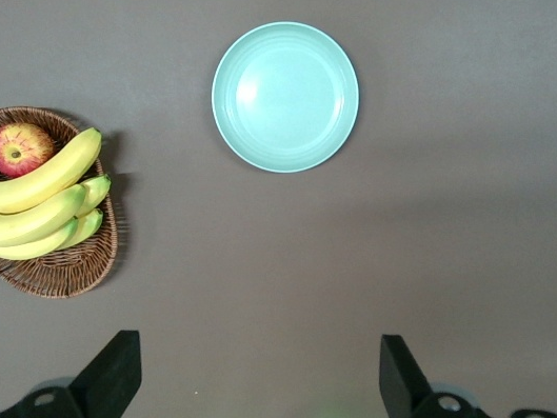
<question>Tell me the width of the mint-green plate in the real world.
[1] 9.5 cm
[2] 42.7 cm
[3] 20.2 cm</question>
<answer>3</answer>
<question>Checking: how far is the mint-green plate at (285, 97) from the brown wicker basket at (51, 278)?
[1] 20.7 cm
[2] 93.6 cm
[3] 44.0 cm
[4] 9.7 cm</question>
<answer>3</answer>
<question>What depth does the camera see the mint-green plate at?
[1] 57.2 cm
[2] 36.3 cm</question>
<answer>1</answer>
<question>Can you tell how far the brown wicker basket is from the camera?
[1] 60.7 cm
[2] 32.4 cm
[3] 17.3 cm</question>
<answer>1</answer>
